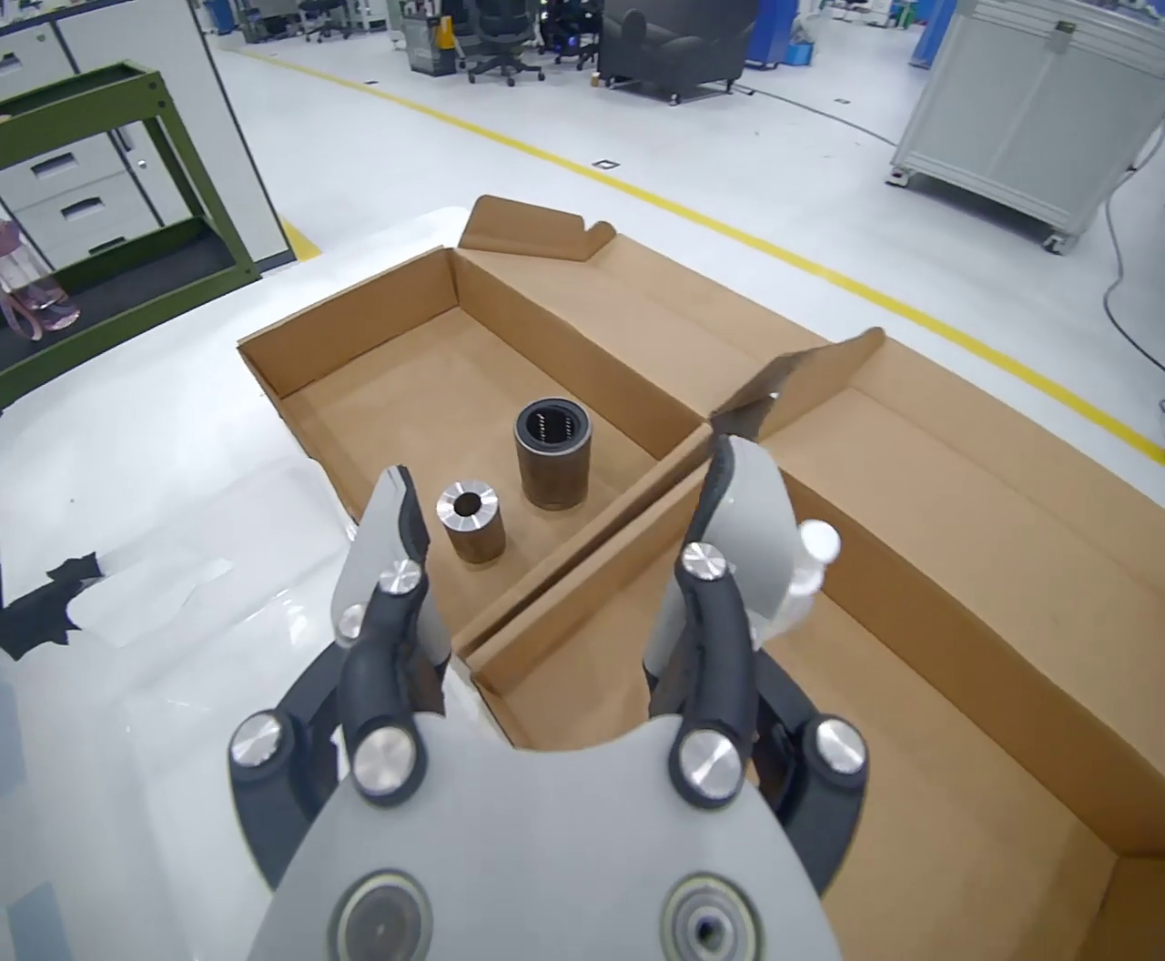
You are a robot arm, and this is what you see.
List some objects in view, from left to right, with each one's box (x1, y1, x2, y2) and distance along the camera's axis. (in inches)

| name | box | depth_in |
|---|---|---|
| cardboard box | [239, 197, 806, 654] | 16.6 |
| dark metal cylinder | [436, 480, 506, 564] | 11.4 |
| black office chair | [465, 0, 545, 86] | 119.0 |
| dark metal cylinder | [515, 398, 592, 511] | 12.5 |
| black office chair | [540, 0, 603, 71] | 137.7 |
| black armchair | [599, 0, 758, 105] | 107.4 |
| white plastic bottle | [770, 520, 841, 636] | 6.3 |

